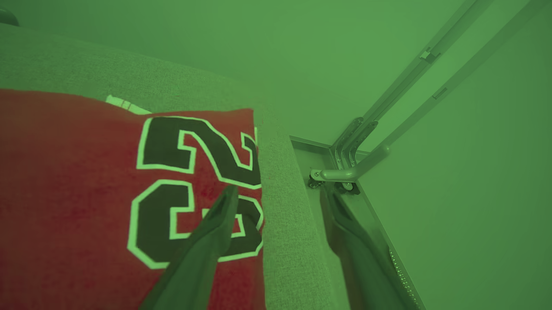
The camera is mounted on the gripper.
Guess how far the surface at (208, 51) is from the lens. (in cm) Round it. 54
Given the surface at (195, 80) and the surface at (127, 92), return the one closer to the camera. surface at (127, 92)
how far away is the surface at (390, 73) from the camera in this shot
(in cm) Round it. 64
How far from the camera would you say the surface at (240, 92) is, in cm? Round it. 34
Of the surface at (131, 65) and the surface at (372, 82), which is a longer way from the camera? surface at (372, 82)
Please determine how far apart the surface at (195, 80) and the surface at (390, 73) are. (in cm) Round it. 60
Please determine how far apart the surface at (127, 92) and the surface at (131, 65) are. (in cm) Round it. 7
